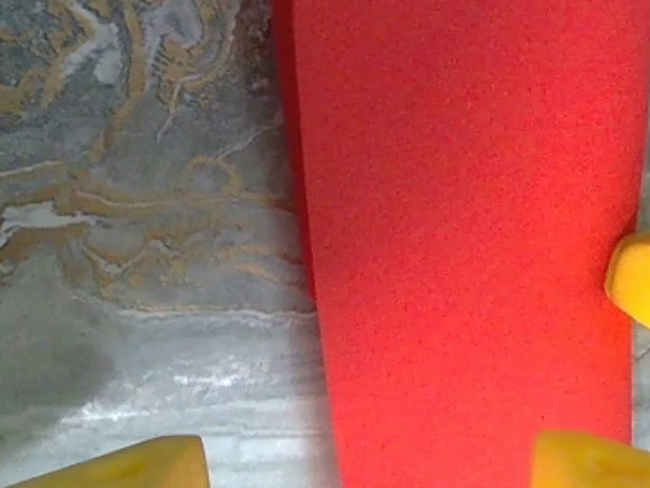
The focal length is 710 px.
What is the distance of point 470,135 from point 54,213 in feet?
0.246

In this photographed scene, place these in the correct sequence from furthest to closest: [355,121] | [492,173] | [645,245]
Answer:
[645,245] → [492,173] → [355,121]

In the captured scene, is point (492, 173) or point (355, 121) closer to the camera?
point (355, 121)

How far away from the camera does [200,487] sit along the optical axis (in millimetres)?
92

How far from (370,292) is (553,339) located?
6.1cm

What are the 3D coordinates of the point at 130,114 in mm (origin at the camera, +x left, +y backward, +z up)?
(27, -98, 18)

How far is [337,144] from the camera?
11.6 centimetres

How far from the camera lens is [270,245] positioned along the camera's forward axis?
0.382ft

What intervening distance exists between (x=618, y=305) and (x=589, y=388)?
0.084 feet

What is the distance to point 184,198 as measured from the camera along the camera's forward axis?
0.106m

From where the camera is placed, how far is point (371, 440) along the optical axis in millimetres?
142

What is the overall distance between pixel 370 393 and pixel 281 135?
0.055m

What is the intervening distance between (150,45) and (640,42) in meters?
0.112

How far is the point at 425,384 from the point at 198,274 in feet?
0.191

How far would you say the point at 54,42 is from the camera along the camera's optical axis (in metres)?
0.090

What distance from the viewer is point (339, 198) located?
12.0 cm

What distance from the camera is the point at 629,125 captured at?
160mm

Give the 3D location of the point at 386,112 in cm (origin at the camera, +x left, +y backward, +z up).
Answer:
(-1.0, -11.9, 2.2)

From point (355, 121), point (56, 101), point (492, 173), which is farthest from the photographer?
point (492, 173)

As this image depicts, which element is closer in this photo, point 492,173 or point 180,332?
point 180,332

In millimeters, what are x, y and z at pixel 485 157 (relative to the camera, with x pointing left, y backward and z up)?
(-31, -136, 17)

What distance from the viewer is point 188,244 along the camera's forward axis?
0.355ft

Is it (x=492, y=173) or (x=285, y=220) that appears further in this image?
(x=492, y=173)
